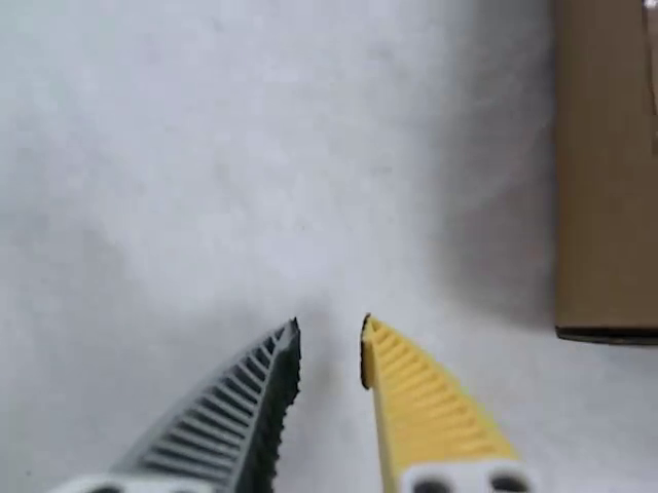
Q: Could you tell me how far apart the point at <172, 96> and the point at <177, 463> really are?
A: about 14.8 cm
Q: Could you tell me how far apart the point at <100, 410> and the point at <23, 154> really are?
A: about 10.5 cm
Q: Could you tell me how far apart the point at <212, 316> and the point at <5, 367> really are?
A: about 7.5 cm
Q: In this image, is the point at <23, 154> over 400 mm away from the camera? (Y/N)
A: N
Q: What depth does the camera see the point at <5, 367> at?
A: about 16.6 cm
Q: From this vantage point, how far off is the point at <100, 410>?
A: about 16.4 cm
